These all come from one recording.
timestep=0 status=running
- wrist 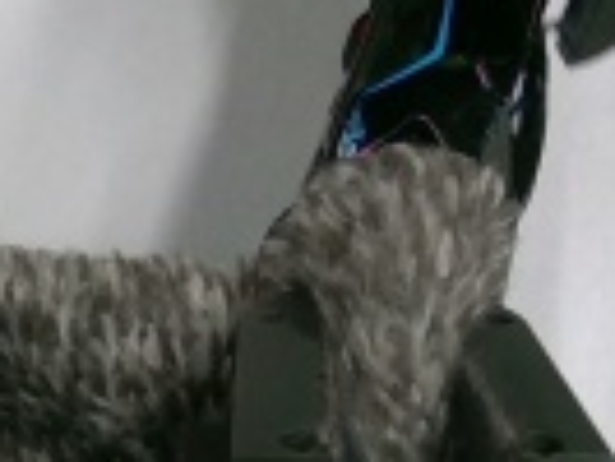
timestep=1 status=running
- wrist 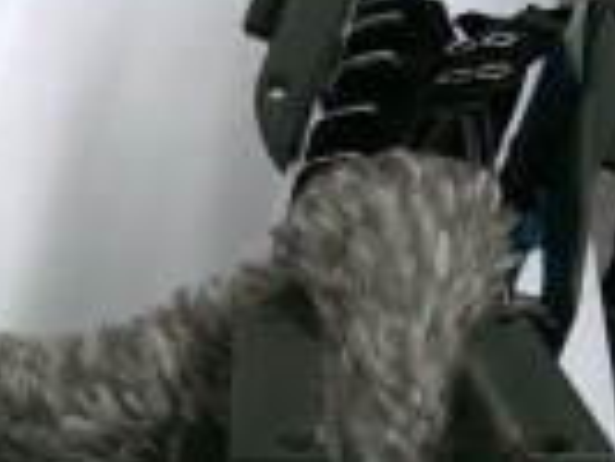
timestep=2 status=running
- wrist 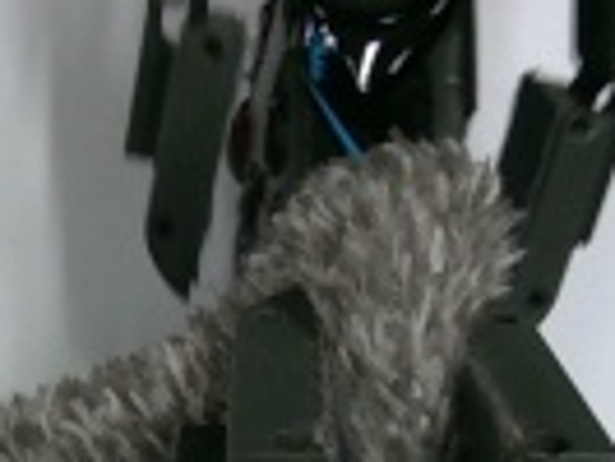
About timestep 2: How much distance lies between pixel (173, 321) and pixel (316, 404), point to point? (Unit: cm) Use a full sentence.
The direct distance between pixel (173, 321) and pixel (316, 404) works out to 10.5 centimetres.

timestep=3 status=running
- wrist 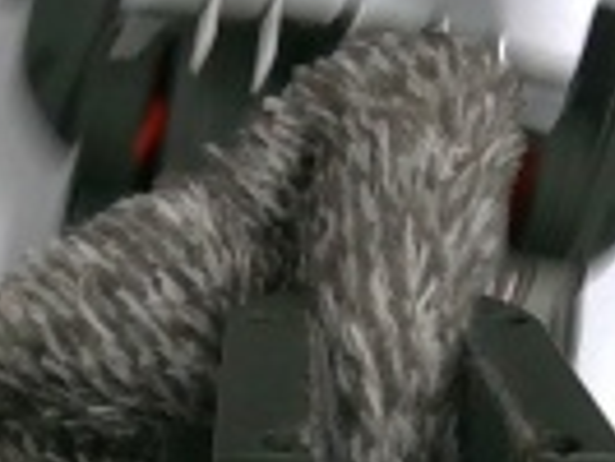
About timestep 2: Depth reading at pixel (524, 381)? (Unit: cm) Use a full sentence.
The distance between the lens and pixel (524, 381) is 8.7 centimetres.

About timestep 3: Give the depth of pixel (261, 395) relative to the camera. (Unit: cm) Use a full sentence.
The estimated depth of pixel (261, 395) from the camera is 7.4 centimetres.

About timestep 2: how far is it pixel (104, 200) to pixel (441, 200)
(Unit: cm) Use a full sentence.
In the real scene, pixel (104, 200) and pixel (441, 200) are separated by 10.2 centimetres, point to point.

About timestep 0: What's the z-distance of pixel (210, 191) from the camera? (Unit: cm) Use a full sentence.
The estimated depth of pixel (210, 191) from the camera is 19.5 centimetres.

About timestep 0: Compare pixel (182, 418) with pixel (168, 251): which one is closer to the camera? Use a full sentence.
Of pixel (182, 418) and pixel (168, 251), the lower depth value goes to pixel (182, 418).

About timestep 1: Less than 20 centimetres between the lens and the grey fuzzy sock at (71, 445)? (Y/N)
Y

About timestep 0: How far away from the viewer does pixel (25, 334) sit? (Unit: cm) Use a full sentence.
Relative to the camera, pixel (25, 334) sits at a depth of 10.6 centimetres.

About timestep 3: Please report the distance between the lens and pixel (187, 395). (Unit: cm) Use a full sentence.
The z-distance from the camera to pixel (187, 395) is 8.9 centimetres.

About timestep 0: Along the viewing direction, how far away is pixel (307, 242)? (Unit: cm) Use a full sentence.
Relative to the camera, pixel (307, 242) sits at a depth of 10.3 centimetres.

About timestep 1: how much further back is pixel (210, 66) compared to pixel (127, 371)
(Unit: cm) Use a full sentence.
Seen from the camera, pixel (210, 66) lies further off than pixel (127, 371) by about 22.7 centimetres.

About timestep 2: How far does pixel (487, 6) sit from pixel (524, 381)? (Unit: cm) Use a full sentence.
Pixel (524, 381) and pixel (487, 6) are 15.6 centimetres apart.

